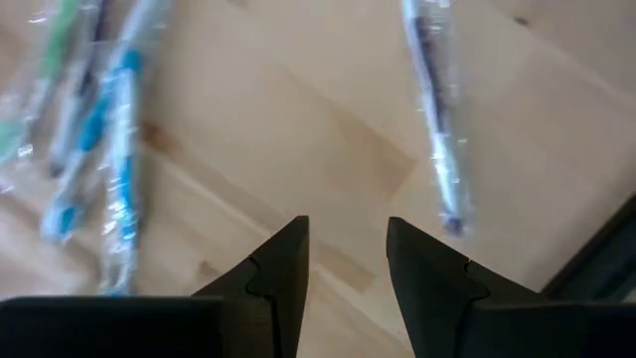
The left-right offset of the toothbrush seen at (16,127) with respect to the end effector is 21.8 cm to the left.
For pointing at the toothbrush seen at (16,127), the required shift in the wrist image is up.
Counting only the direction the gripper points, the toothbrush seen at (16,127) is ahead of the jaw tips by 11.9 cm.
